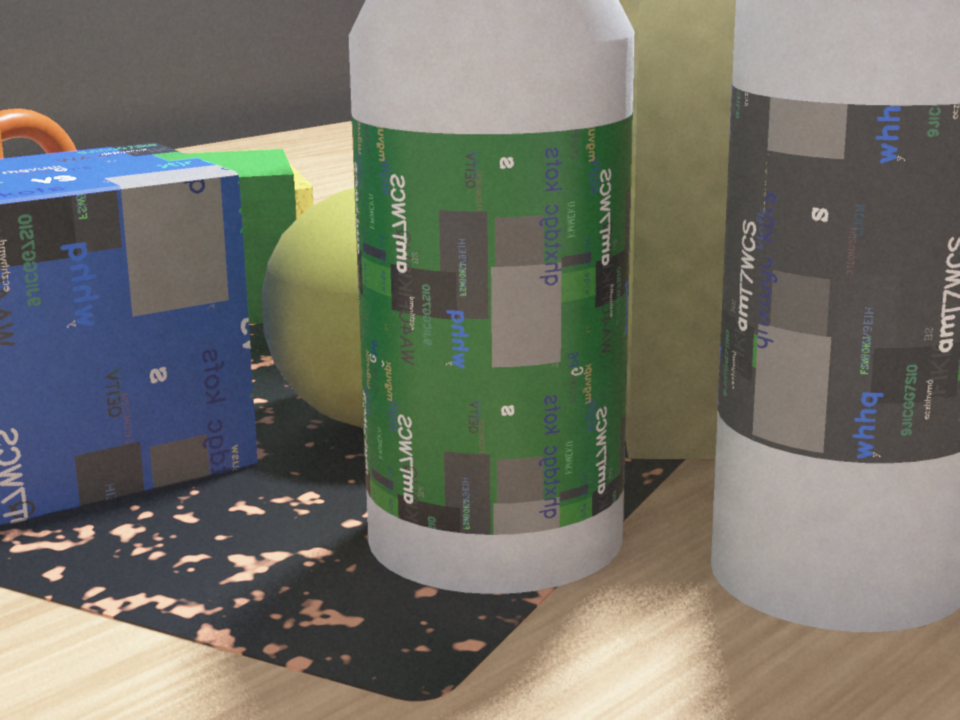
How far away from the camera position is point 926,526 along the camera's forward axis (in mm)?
306

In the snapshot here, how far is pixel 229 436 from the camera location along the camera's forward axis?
397 mm

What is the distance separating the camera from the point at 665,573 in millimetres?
340

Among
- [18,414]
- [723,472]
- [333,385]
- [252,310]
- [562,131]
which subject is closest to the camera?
[562,131]

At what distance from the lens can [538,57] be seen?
0.958 feet

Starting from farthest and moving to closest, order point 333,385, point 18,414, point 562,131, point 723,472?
point 333,385 > point 18,414 > point 723,472 > point 562,131

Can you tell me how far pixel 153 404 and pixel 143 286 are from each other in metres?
0.033

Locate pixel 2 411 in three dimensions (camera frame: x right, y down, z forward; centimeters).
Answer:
(-12.1, 1.3, 35.9)

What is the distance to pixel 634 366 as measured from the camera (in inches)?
15.65

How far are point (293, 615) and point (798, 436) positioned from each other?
119 millimetres

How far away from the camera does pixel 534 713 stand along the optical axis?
0.282 m

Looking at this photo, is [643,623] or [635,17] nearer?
[643,623]

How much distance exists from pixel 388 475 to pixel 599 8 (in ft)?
0.381

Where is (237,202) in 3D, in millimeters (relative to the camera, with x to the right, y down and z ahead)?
(-65, -42, 380)

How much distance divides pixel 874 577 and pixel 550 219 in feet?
0.343

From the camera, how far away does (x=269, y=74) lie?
1.041 meters

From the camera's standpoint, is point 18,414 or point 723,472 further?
point 18,414

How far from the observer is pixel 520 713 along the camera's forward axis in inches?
11.12

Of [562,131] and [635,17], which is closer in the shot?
[562,131]

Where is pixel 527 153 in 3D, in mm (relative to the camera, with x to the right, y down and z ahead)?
(10, -43, 298)

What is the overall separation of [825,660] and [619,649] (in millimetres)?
43

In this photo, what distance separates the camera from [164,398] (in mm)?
383

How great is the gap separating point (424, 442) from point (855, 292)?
100 mm
